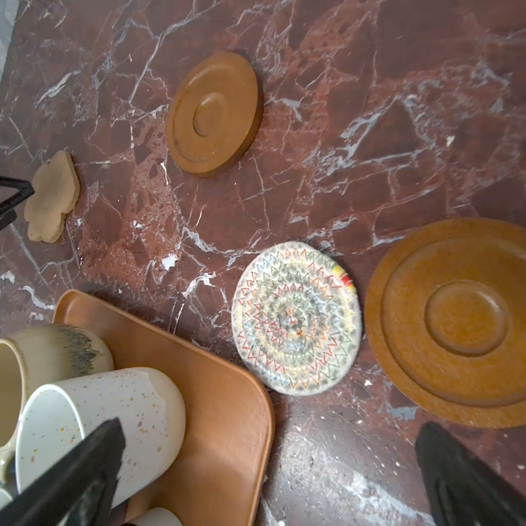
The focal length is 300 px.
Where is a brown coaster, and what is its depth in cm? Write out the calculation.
Pixel: (55, 185)
Edge pixels: (41, 240), (64, 151)
Size in the image = √((64 − 41)² + (240 − 151)²) = 92 px
Physical size ≈ 11.9 cm
Distance from the camera = focal length × physical size / size in the image = 300 × 11.9 / 92 = 38.8 cm
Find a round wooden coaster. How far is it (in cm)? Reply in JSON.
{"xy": [482, 322], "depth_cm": 17.0}
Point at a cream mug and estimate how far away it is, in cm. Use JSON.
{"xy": [50, 353], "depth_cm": 25.4}
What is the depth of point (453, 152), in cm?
19.0
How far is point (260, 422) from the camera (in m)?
0.23
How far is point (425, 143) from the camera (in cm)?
19.8
